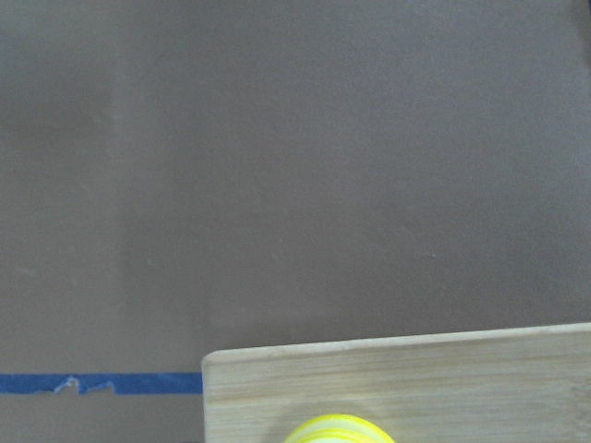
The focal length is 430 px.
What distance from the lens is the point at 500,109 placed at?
20.8 centimetres

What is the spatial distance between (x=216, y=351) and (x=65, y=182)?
0.413 feet

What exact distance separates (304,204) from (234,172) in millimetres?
41

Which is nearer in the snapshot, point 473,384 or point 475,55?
point 473,384

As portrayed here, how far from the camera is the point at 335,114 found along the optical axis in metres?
0.220

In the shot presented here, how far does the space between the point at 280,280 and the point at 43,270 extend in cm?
12.9

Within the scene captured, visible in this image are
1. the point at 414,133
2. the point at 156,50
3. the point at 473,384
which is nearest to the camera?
the point at 473,384

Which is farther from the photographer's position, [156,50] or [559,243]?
[156,50]

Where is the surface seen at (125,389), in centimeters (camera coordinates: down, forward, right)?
(8.4, 21.1, -8.5)

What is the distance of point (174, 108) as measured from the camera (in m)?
0.234

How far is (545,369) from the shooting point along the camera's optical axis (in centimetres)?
17.2

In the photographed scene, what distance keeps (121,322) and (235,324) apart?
0.060 meters

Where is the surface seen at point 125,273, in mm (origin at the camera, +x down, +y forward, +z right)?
(28, 222, -89)

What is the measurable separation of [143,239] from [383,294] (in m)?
0.126

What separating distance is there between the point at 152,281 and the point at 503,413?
0.170 metres

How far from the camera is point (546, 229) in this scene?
196mm

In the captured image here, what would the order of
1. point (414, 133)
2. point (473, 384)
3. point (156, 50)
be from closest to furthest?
point (473, 384), point (414, 133), point (156, 50)

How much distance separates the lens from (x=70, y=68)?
24.8cm

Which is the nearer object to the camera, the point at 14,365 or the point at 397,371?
the point at 397,371

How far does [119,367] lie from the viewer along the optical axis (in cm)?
21.3

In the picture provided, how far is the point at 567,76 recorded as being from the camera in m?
0.206

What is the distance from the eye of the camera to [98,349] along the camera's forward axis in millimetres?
217

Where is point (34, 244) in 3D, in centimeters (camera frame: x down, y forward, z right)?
(1.3, 23.2, -14.3)
